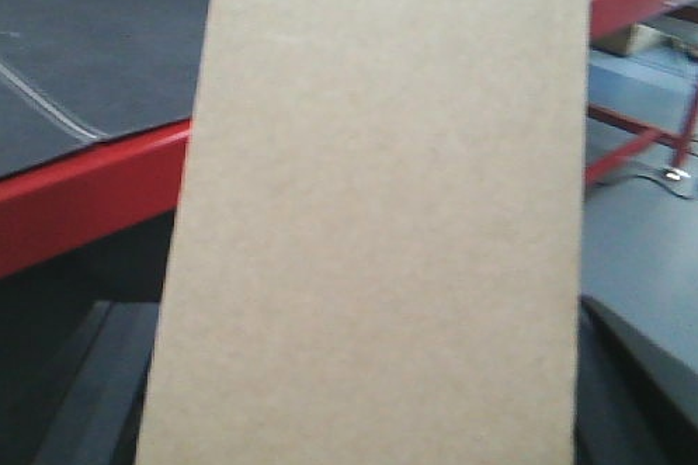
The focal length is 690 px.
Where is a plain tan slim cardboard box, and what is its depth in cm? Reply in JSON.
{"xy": [367, 343], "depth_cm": 8.3}
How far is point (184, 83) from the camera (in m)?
0.967
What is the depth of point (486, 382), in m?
0.081
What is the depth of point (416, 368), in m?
0.082
